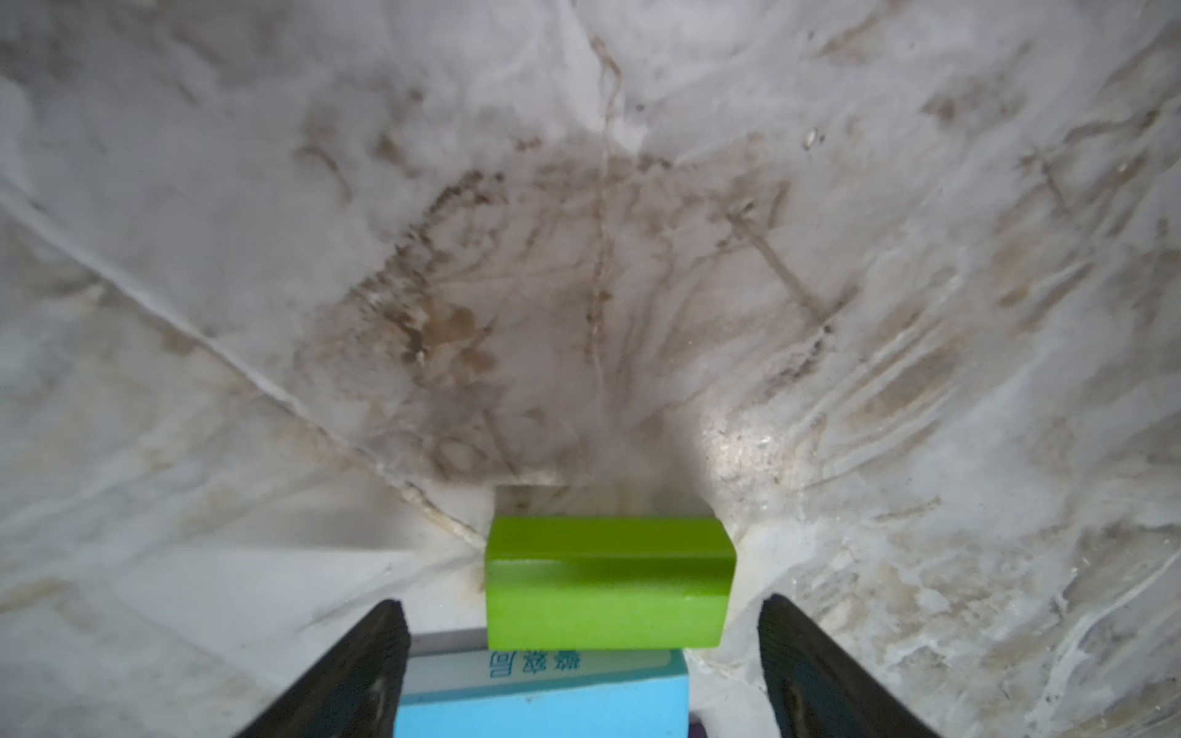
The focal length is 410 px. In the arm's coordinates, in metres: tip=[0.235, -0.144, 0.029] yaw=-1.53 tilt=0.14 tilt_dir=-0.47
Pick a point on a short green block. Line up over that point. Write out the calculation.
Short green block: at (608, 582)
Spot straight below the gripper: (581, 599)
Gap right in the image ≈ 0.006 m
Gap up in the image ≈ 0.004 m
Image right, in the arm's axes = (cos(yaw), sin(yaw)) = (cos(-1.53), sin(-1.53)) = (0.041, -0.999)
Image up, in the arm's axes = (-sin(yaw), cos(yaw)) = (0.999, 0.041)
Move = gap right * image right + gap up * image up = 0.006 * (0.041, -0.999) + 0.004 * (0.999, 0.041) = (0.004, -0.006) m
Goal = tip + move = (0.235, -0.144) + (0.004, -0.006) = (0.239, -0.150) m
Length of the move = sqrt(0.004^2 + (-0.006)^2) = 0.007 m
Lined up to begin with (within 0.02 m)? 0.007 < 0.02, so yes
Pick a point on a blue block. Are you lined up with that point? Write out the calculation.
Blue block: at (543, 703)
Spot straight below the gripper: (581, 599)
Gap right in the image ≈ -0.010 m
Gap up in the image ≈ -0.035 m
Image right, in the arm's axes = (cos(yaw), sin(yaw)) = (cos(-1.53), sin(-1.53)) = (0.041, -0.999)
Image up, in the arm's axes = (-sin(yaw), cos(yaw)) = (0.999, 0.041)
Move = gap right * image right + gap up * image up = -0.010 * (0.041, -0.999) + (-0.035) * (0.999, 0.041) = (-0.035, 0.009) m
Goal = tip + move = (0.235, -0.144) + (-0.035, 0.009) = (0.200, -0.135) m
Length of the move = sqrt((-0.035)^2 + 0.009^2) = 0.036 m
Lined up (within 0.02 m)? 0.036 >= 0.02, so no
